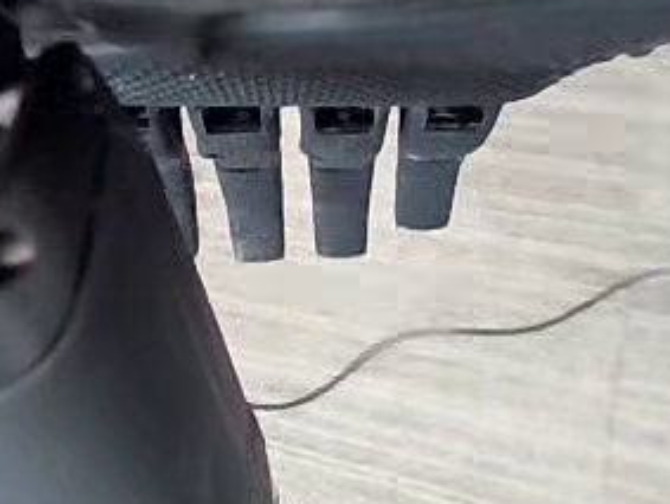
- distance camera point (x=221, y=356)
(Unit: cm) No need to be exact.
- about 7cm
- Distance of point (x=377, y=1) from the lens? (Unit: cm) No need to be exact.
- about 6cm
- Along the viewing direction, how far away is point (x=294, y=69)? (Unit: cm) No need to be exact.
- about 8cm
- Say the depth of point (x=308, y=299). (Unit: cm) No need to be exact.
- about 72cm
- Depth reading at point (x=48, y=448)? (Unit: cm) No need to be exact.
- about 5cm
- Guess how far point (x=117, y=261) is from the lens. (Unit: cm) No need to be exact.
- about 6cm
- I want to know how far point (x=192, y=270) is from the camera. (Unit: cm) No need to be exact.
- about 7cm
- how far point (x=377, y=1) from point (x=48, y=448)
(Unit: cm) No need to be exact.
- about 4cm
